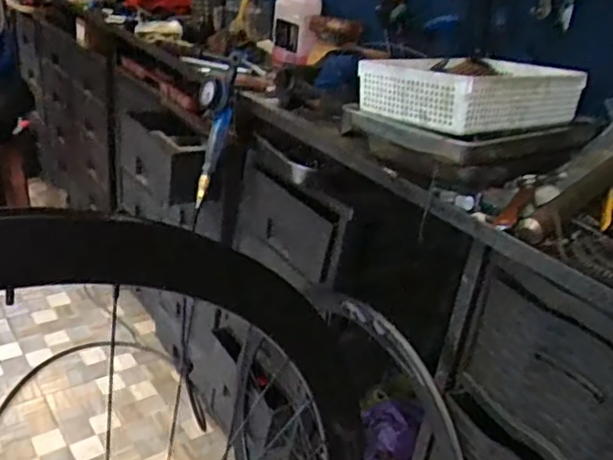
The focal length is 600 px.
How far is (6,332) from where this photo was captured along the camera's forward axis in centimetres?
181.1

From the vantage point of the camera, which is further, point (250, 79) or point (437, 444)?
point (250, 79)

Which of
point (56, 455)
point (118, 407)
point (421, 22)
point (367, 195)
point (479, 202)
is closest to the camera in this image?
point (479, 202)

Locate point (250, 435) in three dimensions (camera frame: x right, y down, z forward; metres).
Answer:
(-0.127, 0.468, 1.373)

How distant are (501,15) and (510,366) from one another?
657 millimetres

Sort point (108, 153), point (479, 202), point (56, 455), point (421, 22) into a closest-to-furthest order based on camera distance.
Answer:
1. point (479, 202)
2. point (421, 22)
3. point (56, 455)
4. point (108, 153)

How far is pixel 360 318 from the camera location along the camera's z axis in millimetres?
1019

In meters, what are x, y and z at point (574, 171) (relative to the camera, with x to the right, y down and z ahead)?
(0.437, -0.095, 0.983)

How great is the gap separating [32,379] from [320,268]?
3.208 feet

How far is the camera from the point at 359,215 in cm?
106.3

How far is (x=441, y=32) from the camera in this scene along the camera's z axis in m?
1.256

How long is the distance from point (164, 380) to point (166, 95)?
80.0 cm

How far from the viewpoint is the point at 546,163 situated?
3.267 feet

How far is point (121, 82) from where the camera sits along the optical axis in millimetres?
1825

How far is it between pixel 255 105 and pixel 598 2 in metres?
0.689

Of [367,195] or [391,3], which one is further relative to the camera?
[391,3]

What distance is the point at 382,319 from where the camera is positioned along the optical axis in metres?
0.989

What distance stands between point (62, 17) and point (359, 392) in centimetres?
169.7

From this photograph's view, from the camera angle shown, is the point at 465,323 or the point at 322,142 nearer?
the point at 465,323

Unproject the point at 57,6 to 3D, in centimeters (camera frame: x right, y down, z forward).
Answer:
(-89.0, -79.8, 216.8)

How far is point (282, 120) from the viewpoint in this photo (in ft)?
4.142

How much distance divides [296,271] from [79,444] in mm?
734

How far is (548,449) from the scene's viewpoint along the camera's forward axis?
2.635 ft
